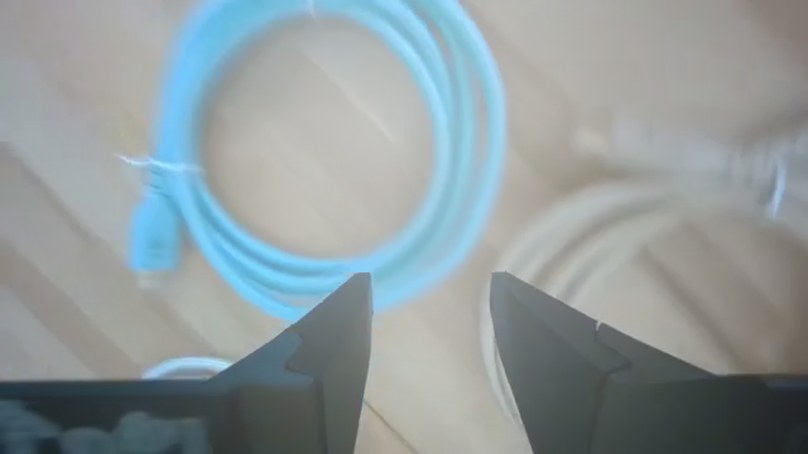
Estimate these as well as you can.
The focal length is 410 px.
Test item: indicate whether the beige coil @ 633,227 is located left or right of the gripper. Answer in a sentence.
That's right.
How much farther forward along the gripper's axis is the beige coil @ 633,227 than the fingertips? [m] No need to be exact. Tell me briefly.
0.05 m or so.
